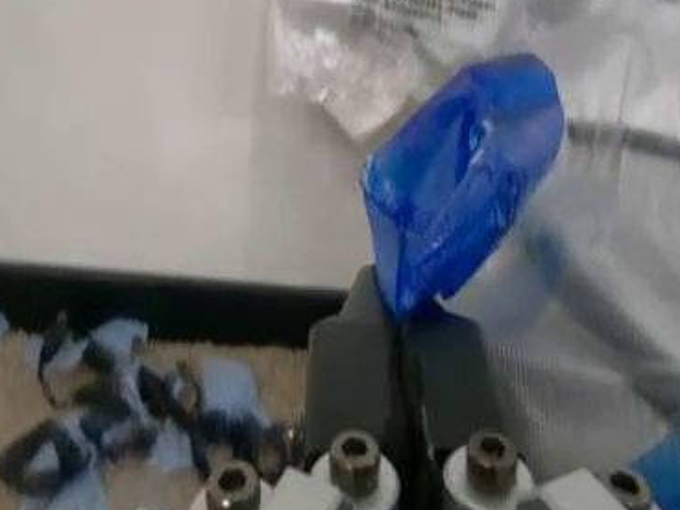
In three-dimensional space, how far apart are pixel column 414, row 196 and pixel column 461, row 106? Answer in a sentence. Pixel column 414, row 196 and pixel column 461, row 106 sit about 2.0 cm from each other.
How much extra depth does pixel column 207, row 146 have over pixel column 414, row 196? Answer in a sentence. The distance from the camera to pixel column 207, row 146 exceeds that to pixel column 414, row 196 by 36.0 cm.
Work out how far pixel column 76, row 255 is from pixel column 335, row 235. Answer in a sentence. Pixel column 76, row 255 and pixel column 335, row 235 are 22.0 cm apart.
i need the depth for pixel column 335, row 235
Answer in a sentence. From where the picture was taken, pixel column 335, row 235 is about 54.7 cm away.
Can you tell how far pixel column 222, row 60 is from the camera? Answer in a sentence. In camera coordinates, pixel column 222, row 60 has a depth of 46.1 cm.
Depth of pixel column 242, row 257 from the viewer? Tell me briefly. Pixel column 242, row 257 sits 52.8 cm from the camera.
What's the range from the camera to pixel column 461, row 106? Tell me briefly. Pixel column 461, row 106 is at a depth of 13.1 cm.
